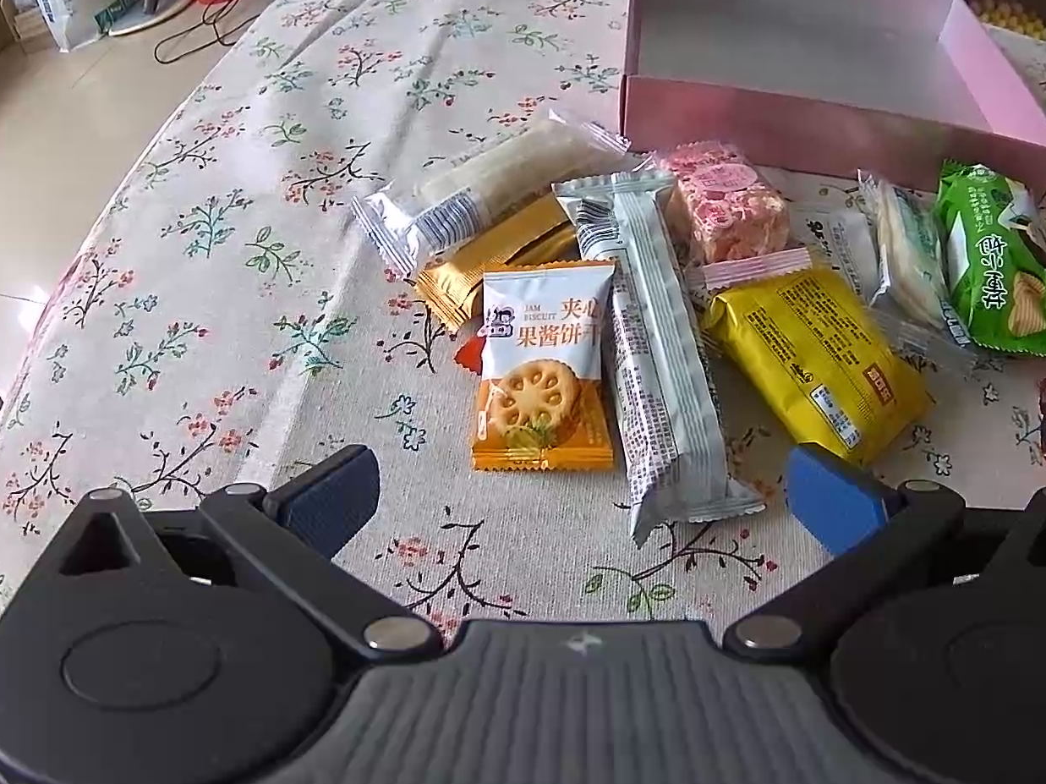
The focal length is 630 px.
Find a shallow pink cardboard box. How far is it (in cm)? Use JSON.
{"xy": [819, 65], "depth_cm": 37.0}
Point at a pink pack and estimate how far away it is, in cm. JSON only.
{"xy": [725, 211], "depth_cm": 22.5}
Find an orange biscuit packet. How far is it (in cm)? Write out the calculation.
Location: (537, 413)
Edges: (542, 469), (543, 266)
Size in the image = sqrt((543 - 542)^2 + (469 - 266)^2) = 203 px
Physical size: about 7.1 cm
Depth = focal length * physical size / size in the image = 630 * 7.1 / 203 = 22.0 cm
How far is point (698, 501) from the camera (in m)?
0.187
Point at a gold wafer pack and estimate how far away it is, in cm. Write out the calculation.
Location: (533, 237)
Edges: (429, 306), (566, 219)
Size in the image = sqrt((566 - 429)^2 + (306 - 219)^2) = 162 px
Physical size: about 6.6 cm
Depth = focal length * physical size / size in the image = 630 * 6.6 / 162 = 25.7 cm
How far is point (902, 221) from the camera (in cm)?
24.6
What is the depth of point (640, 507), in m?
0.184
